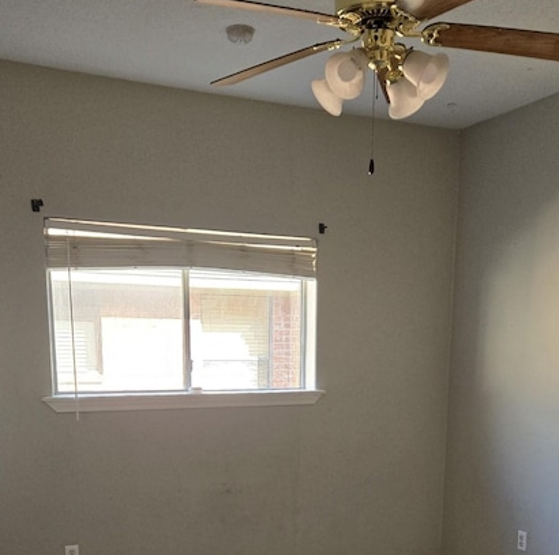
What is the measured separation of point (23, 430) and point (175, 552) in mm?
1053

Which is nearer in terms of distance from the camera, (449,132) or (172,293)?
(172,293)

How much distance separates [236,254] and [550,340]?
1790 millimetres

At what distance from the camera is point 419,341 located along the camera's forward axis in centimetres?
351

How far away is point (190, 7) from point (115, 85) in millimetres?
880

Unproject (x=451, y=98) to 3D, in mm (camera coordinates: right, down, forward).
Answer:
(938, -962, 3069)

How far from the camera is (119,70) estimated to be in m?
2.81

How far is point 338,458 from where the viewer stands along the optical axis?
3303mm

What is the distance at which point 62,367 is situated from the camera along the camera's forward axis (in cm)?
286

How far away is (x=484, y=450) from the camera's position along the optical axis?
329cm

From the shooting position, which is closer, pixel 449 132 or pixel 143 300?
pixel 143 300

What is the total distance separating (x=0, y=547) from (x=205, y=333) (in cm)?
147

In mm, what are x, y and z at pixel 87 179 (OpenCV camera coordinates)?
(-963, -488, 2860)

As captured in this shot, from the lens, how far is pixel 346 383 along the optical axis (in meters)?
3.33

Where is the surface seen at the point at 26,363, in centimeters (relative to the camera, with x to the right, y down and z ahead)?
(-125, 43, 275)

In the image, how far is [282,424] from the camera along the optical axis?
3191mm

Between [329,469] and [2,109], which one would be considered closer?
[2,109]

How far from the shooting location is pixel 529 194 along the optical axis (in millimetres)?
3141

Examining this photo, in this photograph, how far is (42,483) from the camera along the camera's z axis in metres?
2.76

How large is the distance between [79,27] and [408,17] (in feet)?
4.85

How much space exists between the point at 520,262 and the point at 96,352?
2.42 metres
